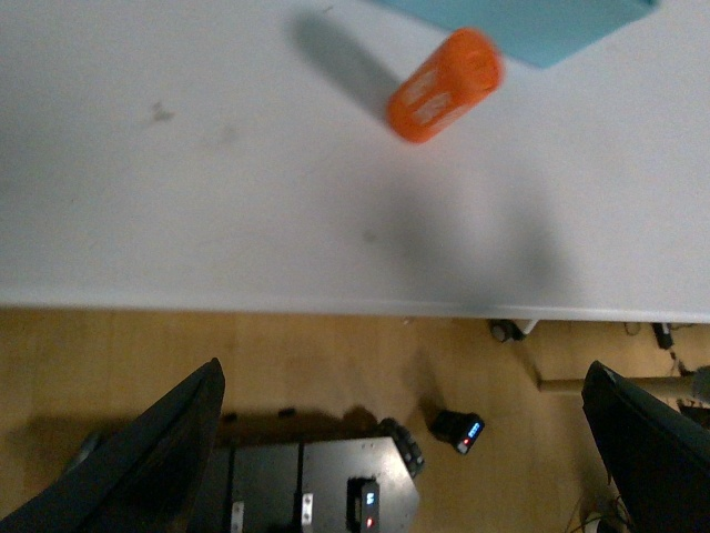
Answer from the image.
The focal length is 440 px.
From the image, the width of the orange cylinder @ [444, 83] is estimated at 4.3 cm.
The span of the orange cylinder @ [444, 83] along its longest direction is 8.8 cm.
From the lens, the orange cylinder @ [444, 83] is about 27.7 cm away.
